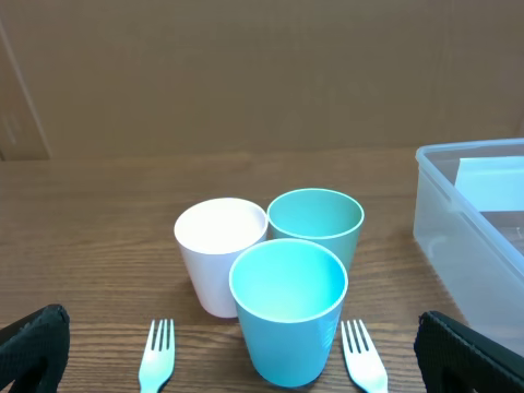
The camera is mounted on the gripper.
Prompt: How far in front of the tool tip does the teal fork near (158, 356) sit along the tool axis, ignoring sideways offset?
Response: Roughly 12.1 cm.

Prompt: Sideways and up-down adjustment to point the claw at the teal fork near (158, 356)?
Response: The offset is 6.7 cm to the left and 15.9 cm down.

